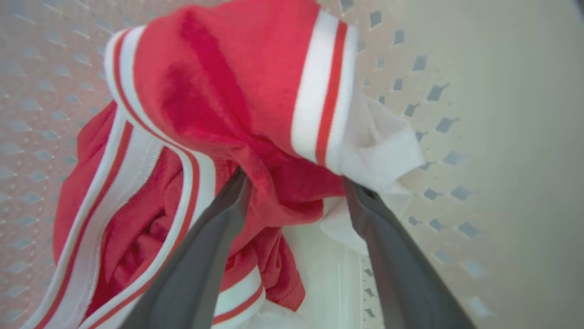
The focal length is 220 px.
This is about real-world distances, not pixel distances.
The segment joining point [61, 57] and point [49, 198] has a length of 3 inches.
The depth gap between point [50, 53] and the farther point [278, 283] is 2 inches.
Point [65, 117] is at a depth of 5 inches.
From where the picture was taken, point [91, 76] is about 5 inches away.
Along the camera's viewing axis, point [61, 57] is 4 inches out.
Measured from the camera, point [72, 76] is 4 inches away.
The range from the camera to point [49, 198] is 5 inches.
